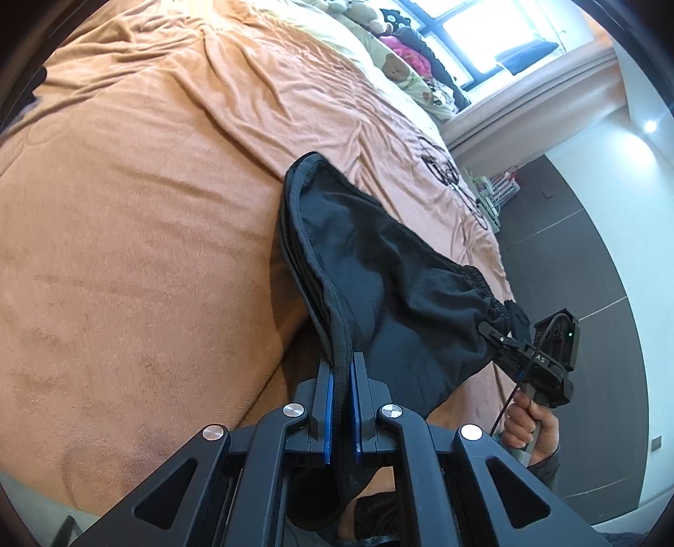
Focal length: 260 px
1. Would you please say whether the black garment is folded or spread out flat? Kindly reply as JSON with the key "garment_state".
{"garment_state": "folded"}
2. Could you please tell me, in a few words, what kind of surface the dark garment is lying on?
A bed with an orange-brown cover
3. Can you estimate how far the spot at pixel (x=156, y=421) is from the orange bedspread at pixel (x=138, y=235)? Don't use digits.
eleven centimetres
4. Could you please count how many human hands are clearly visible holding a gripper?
One hand is clearly visible holding a gripper.
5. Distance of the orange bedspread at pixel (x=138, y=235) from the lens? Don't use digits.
thirteen centimetres
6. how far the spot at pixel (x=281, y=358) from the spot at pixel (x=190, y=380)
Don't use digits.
six centimetres
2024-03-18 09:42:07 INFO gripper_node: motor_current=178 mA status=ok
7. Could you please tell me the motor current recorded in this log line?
The recorded motor current is 178 mA.
